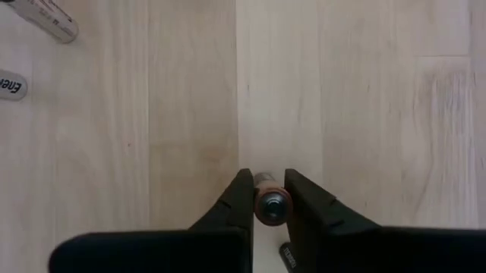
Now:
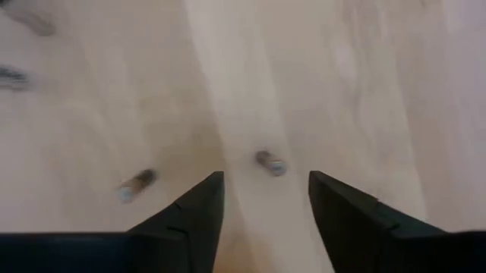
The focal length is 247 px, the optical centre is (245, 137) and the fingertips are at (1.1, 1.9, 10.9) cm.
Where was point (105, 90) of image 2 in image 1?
[116, 122]
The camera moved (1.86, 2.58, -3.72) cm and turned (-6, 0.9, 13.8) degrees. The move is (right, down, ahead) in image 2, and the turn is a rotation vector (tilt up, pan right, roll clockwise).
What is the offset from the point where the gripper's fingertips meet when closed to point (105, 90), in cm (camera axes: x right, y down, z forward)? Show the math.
Match in image 1: (116, 122)
Lens distortion: small
Without the rotation = (116, 122) rotated by (6, -0.9, -13.8) degrees = (107, 128)
Shift in y = 128 - 90 = 38 px
Pixels from centre = 128 - 137 = -9 px
Depth = (focal length * move down - pixels from centre * move ahead) / shift = (247 * 2.58 - (-9) * (-3.72)) / 38 = (637.26 - 33.48) / 38 = 603.78 / 38 = 15.9 cm
Right of the camera = (x - centre x) * depth / focal length = (105 - 245) * 15.9 / 247 = -9.0 cm
Down from the camera = (y - centre y) * depth / focal length = (90 - 137) * 15.9 / 247 = -3.0 cm
From the fingertips = (right, down, depth) - fingertips = (-9.0, -3.0, 15.9) - (1.1, 1.9, 10.9) = (-10.1, -4.9, 5.0) cm
Between the fingers? no
